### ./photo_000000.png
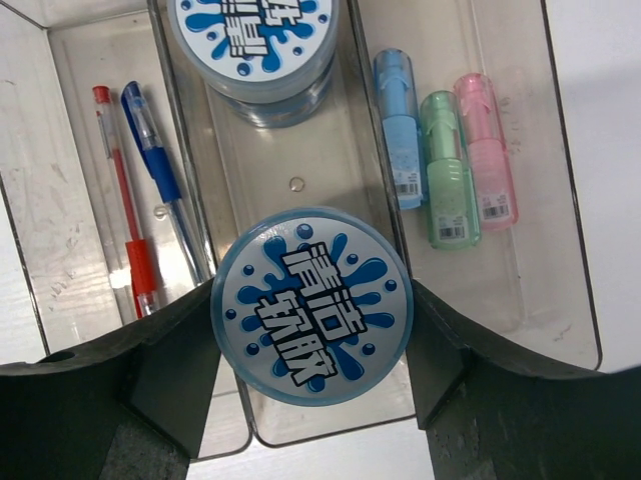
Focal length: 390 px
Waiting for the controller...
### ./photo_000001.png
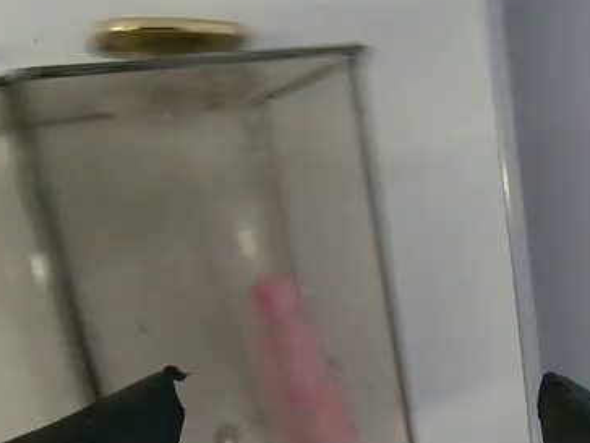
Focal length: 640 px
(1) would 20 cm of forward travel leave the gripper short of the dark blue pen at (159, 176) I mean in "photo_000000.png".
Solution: No
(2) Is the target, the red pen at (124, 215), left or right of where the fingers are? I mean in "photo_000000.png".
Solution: Left
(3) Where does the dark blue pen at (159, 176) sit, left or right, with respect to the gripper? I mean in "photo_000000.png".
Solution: Left
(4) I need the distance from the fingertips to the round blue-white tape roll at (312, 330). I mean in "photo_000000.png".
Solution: 3.0 cm
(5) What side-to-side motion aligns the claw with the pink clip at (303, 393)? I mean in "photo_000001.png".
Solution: 2.3 cm left
